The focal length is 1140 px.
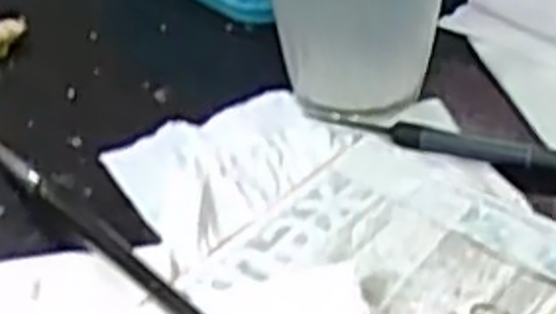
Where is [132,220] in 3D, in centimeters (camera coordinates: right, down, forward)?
(-4.4, 1.9, 35.5)

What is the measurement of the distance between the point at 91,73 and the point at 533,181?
171 millimetres

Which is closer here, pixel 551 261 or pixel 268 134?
pixel 551 261

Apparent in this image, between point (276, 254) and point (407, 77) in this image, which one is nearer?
point (276, 254)

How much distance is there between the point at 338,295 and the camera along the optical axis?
28.2 centimetres

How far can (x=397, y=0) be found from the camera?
0.360 metres

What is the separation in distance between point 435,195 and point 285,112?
8.8 cm

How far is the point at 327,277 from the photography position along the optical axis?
0.947ft

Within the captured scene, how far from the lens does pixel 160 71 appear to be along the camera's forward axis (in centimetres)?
42.5

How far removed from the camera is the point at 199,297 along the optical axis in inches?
11.72

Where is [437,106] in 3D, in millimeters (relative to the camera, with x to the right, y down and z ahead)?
(55, -17, 390)

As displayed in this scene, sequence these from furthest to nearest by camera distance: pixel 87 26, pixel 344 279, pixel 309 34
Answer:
1. pixel 87 26
2. pixel 309 34
3. pixel 344 279

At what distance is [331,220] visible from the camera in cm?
31.7

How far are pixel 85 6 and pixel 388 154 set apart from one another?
19.0 centimetres

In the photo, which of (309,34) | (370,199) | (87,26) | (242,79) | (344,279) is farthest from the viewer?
(87,26)

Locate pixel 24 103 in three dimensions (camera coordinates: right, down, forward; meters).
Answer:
(-0.090, -0.020, 0.420)

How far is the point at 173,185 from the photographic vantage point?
364 millimetres

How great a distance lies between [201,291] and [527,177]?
0.122m

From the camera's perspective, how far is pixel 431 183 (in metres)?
0.332

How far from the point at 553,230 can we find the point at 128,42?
20.3cm

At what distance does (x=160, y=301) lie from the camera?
0.288 meters

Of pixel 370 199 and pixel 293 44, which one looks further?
pixel 293 44

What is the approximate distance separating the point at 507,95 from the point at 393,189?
0.316 feet
